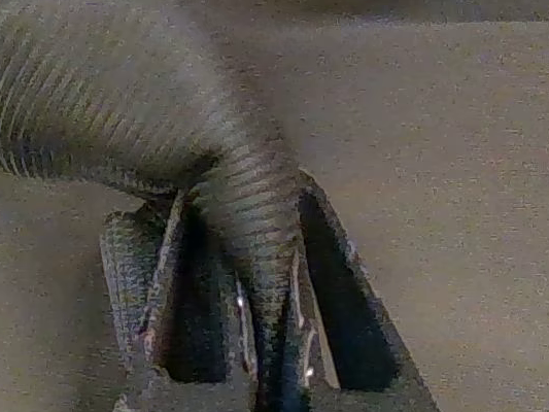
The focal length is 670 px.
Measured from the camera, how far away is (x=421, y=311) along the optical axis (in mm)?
172

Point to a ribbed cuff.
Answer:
(102, 91)

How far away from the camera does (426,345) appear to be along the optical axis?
173mm

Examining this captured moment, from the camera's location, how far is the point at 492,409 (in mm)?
180

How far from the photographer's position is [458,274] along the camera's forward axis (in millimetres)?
175

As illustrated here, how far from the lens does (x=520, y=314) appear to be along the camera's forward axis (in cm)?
17.9

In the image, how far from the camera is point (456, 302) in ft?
0.574

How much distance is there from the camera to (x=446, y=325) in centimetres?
17.4
